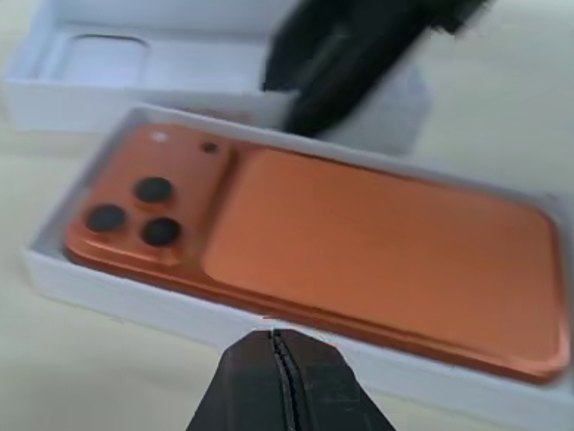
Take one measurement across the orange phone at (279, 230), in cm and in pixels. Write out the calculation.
Physical span ≈ 15.7 cm
Edge pixels: (95, 184), (563, 301)
Apparent span = √((563 − 95)² + (301 − 184)²) = 482 px
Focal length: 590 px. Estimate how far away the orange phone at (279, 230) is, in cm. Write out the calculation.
Depth = focal length × physical span ÷ apparent span = 590 × 15.7 ÷ 482 = 19.2 cm
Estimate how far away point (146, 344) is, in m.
0.200
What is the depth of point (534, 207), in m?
0.206
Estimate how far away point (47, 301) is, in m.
0.206
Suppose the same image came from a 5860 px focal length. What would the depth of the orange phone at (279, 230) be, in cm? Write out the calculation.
Depth = focal length × physical span ÷ apparent span = 5860 × 15.7 ÷ 482 = 190.9 cm
